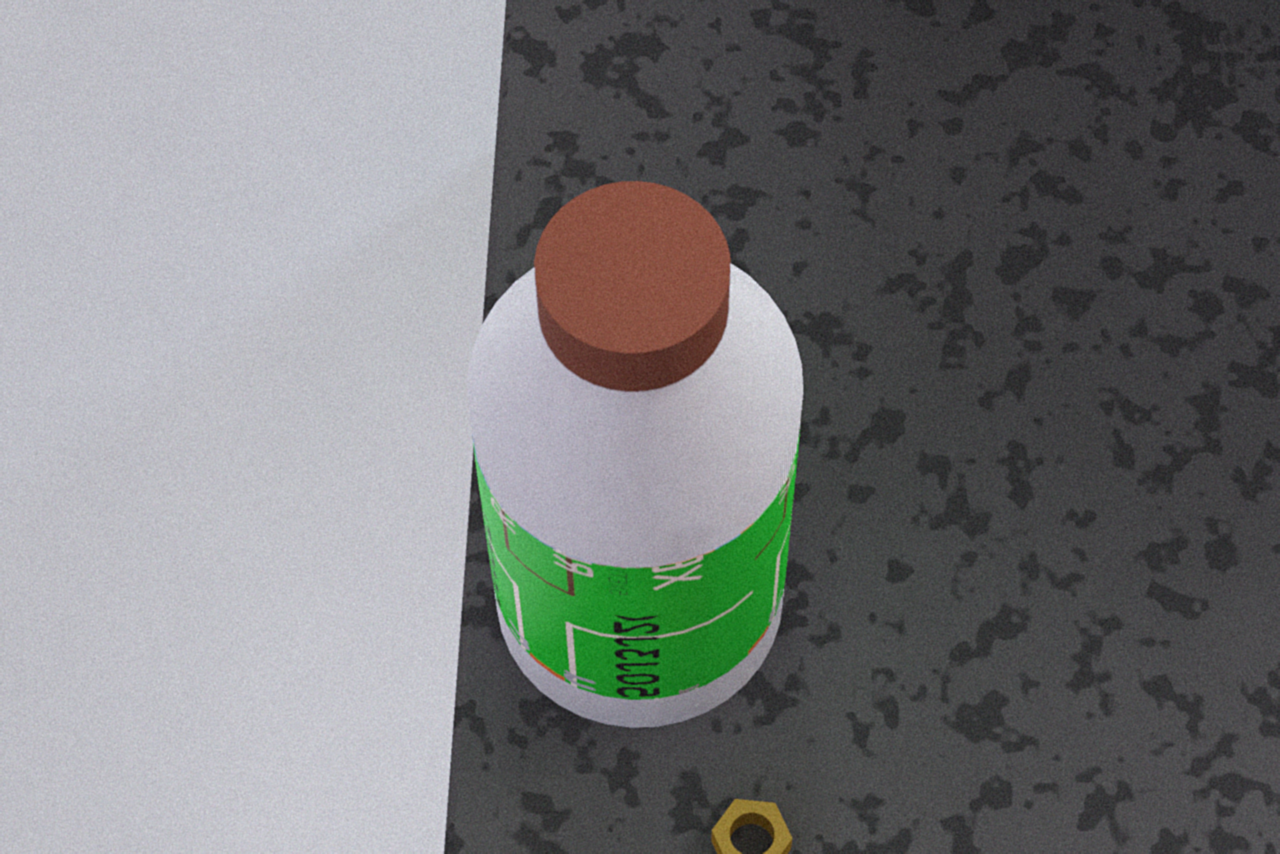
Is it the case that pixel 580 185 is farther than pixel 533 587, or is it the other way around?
pixel 580 185

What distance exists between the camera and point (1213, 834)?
1.713ft

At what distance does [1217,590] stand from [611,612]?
132 mm

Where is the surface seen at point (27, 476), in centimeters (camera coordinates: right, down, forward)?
(-31.6, 2.6, 145.5)

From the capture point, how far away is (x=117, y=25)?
1.577m

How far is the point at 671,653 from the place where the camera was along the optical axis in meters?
0.500

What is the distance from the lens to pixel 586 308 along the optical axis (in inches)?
16.76

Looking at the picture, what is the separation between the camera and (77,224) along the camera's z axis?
59.86 inches

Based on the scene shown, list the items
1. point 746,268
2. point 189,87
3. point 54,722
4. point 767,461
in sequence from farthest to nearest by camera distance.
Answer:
1. point 189,87
2. point 54,722
3. point 746,268
4. point 767,461

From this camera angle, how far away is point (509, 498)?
1.514ft

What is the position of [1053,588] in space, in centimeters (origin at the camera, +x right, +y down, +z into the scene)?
(8.0, 3.1, 54.4)

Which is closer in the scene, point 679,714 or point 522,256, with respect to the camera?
point 679,714

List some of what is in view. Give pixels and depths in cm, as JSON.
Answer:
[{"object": "bottle", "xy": [636, 459], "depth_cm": 44.4}]

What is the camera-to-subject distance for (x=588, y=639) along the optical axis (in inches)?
19.52

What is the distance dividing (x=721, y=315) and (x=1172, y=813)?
15.6 centimetres

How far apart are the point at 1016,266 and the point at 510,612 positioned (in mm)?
135

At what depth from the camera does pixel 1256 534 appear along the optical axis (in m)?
0.549

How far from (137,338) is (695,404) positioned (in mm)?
1085
